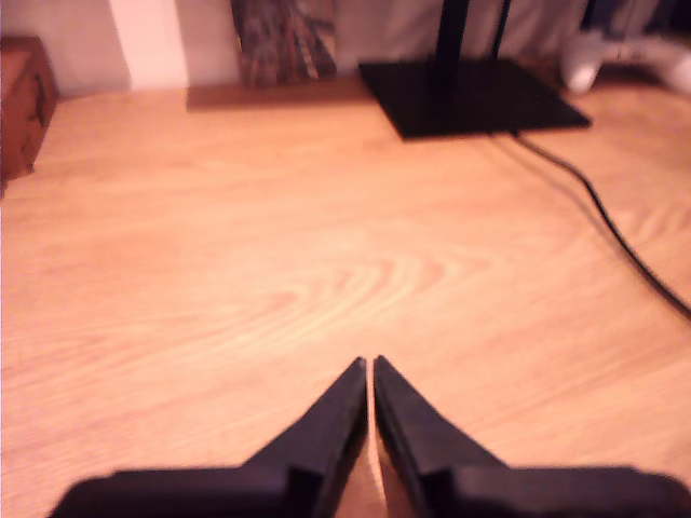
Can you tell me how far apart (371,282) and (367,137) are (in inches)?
7.41

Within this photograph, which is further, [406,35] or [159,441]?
[406,35]

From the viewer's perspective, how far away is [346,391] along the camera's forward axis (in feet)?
0.36

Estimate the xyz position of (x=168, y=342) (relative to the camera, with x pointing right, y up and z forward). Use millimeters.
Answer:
(-92, -36, 238)

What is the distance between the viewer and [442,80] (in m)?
0.53

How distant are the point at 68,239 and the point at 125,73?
0.796 ft

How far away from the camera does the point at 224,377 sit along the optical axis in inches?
8.82

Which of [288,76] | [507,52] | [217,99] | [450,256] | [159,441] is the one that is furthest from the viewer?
[507,52]

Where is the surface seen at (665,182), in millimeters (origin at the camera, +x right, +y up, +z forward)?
(241, 67, 384)

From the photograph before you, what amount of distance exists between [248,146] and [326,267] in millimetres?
166

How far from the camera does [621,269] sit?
11.75 inches

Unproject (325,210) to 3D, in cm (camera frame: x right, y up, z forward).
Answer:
(-2.2, 4.0, 33.3)

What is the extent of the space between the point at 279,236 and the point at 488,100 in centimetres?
29.6

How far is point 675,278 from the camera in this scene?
29.4 centimetres

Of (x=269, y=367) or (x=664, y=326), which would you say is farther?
(x=664, y=326)

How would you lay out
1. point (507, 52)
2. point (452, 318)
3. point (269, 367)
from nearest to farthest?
point (269, 367) < point (452, 318) < point (507, 52)

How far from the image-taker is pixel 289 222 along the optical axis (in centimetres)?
32.0

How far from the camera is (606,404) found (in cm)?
22.3

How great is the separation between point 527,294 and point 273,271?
0.478 ft

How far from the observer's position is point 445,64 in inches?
20.63

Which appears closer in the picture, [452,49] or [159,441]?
[159,441]

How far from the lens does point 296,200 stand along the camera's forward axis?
34.2 centimetres

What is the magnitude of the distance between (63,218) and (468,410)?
271mm
